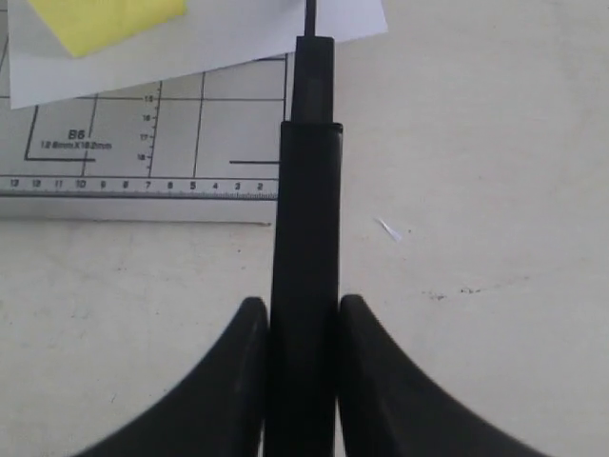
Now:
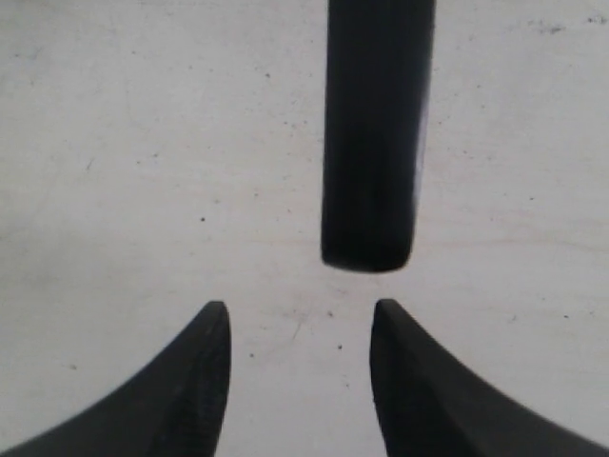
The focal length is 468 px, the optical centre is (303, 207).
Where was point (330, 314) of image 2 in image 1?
out of view
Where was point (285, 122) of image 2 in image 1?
hidden
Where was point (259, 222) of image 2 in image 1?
hidden
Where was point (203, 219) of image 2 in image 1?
hidden
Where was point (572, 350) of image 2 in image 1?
out of view
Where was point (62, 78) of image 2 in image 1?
[104, 332]
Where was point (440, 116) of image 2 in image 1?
hidden
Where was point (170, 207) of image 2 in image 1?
hidden
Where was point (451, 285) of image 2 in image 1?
out of view
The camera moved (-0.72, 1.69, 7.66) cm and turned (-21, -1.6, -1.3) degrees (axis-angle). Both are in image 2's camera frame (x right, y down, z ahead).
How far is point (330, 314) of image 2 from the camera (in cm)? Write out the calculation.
Match in image 1: out of view, so can't triangulate
Depth by eye ≈ 16.8 cm
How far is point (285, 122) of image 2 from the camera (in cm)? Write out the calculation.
Match in image 1: hidden, so can't triangulate
Depth by eye ≈ 16.3 cm
